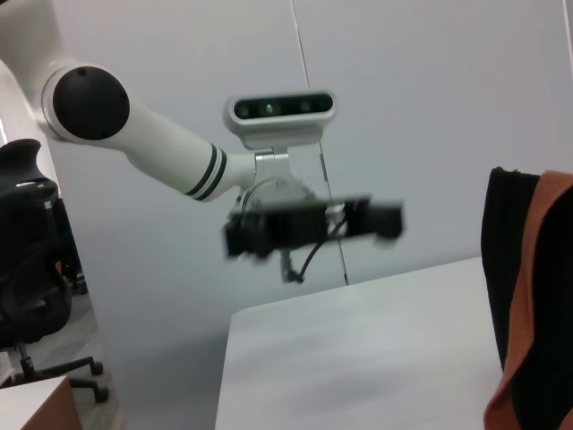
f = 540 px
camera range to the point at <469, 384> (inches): 19.2
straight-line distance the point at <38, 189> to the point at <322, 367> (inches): 89.5
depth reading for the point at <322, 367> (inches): 22.8
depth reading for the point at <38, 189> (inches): 98.2
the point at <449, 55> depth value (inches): 32.7
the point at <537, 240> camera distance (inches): 11.9
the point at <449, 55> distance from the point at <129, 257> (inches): 22.9
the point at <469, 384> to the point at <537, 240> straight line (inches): 9.2
